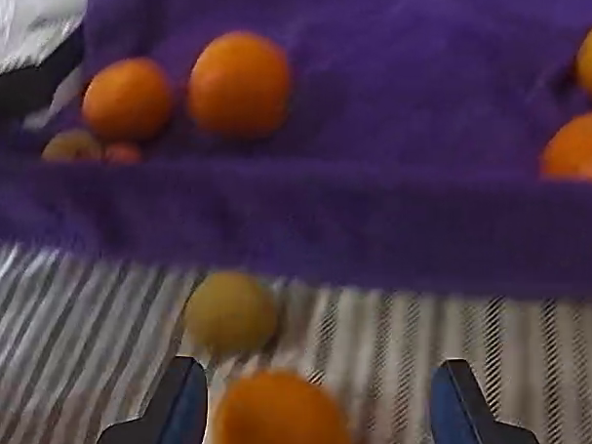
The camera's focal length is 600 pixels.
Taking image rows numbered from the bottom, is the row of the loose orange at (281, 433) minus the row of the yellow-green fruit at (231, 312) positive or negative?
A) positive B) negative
B

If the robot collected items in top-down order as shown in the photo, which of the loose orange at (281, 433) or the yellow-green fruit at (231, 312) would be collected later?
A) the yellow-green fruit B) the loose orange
B

